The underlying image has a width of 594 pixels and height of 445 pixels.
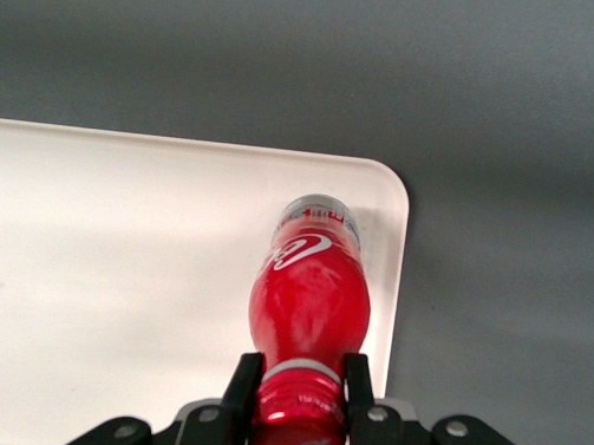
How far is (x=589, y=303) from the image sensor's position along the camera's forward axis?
1.052ft

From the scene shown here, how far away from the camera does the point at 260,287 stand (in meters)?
0.175

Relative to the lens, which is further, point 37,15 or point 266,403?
point 37,15

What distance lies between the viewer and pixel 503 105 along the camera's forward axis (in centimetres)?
32.0

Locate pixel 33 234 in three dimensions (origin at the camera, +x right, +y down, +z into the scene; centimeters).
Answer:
(-20.1, 0.9, 36.0)

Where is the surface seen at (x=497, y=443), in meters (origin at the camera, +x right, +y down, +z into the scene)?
(0.043, 0.047, 0.094)

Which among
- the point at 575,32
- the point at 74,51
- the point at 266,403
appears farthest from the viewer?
the point at 74,51

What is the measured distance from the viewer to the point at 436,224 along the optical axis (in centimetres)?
32.9

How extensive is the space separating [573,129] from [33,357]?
0.443 metres

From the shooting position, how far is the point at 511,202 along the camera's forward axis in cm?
32.3

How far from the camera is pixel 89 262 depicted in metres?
0.357

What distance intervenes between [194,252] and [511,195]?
0.239 m

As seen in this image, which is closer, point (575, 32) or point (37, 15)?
point (575, 32)

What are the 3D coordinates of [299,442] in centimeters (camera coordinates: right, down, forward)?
(0.1, 5.7, 11.8)

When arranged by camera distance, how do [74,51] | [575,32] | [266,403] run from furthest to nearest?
[74,51] > [575,32] > [266,403]

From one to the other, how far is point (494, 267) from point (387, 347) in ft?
0.324

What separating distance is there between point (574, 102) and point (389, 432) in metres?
0.311

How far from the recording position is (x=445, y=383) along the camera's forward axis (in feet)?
1.096

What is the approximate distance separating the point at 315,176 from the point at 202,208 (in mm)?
88

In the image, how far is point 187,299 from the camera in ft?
1.148

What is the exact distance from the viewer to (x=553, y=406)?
32.7 centimetres

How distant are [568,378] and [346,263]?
10.15 inches

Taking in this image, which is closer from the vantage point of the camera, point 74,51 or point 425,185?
point 425,185
